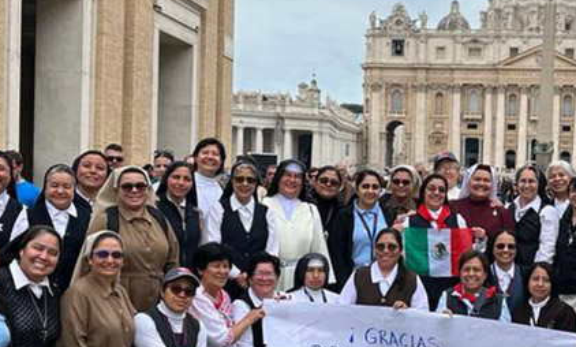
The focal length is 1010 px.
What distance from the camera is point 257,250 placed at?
850cm

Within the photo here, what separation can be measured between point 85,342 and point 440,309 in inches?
120

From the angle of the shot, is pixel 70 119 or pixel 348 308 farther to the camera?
pixel 70 119

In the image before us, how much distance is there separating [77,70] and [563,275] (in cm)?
815

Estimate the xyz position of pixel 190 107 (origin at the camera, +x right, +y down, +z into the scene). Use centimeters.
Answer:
(-180, -125, 1946)

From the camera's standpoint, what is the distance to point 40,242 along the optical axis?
6219 millimetres

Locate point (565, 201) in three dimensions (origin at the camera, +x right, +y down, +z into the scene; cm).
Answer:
(254, 26, 905)

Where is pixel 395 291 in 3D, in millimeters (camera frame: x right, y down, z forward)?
(865, 953, 8129)

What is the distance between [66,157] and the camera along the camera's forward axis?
1410cm

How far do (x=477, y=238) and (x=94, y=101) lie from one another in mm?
7499

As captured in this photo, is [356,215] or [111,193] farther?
[356,215]

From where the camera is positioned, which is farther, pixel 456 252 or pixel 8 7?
pixel 8 7

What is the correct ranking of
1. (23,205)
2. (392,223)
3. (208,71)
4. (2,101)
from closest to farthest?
1. (23,205)
2. (392,223)
3. (2,101)
4. (208,71)

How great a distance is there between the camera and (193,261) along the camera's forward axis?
7.54 metres

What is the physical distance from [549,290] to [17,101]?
7.25 m

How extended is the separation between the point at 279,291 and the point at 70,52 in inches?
279

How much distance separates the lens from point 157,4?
16746 mm

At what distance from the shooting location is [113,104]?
15211 mm

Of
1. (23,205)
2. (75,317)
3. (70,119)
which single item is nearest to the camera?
(75,317)

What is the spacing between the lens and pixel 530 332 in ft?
25.3

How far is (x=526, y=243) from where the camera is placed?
8.81m

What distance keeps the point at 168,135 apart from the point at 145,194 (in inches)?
483

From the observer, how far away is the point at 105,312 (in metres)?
6.53
